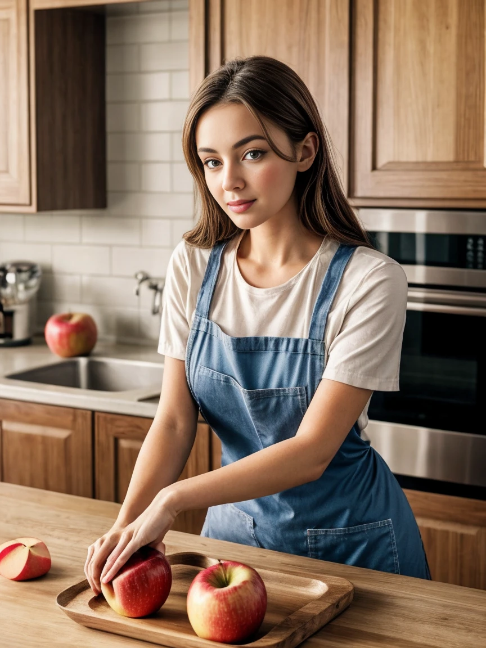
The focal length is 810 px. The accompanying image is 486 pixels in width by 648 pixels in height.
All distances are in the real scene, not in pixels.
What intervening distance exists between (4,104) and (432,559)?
207 centimetres

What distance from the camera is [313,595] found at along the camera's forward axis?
1.16m

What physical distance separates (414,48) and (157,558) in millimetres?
1616

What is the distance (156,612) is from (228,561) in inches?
4.7

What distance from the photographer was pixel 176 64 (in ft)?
9.77

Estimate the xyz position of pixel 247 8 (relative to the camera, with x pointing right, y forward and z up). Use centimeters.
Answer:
(1, 239, 93)

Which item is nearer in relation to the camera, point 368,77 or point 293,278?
point 293,278

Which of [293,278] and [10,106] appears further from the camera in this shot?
[10,106]

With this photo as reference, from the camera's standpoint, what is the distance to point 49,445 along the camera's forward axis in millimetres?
2621

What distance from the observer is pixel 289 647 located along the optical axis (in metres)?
1.02

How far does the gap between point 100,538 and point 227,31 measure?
1.69 meters

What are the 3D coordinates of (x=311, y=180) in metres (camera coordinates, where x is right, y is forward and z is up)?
(0.13, 1.51, 0.27)

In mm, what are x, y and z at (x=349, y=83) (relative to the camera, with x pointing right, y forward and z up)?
(299, 2283, 675)

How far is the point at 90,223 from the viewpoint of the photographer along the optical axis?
3.26 m

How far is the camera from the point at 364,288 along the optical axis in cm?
140

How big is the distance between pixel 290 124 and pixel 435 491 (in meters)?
1.28

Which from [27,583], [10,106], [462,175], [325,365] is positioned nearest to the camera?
[27,583]

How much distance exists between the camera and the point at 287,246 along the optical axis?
154 centimetres

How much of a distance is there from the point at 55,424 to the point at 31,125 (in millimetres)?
1053

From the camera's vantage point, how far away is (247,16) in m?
2.39

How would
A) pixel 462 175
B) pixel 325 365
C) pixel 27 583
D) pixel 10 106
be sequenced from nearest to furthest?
pixel 27 583, pixel 325 365, pixel 462 175, pixel 10 106

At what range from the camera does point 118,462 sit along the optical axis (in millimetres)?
2537
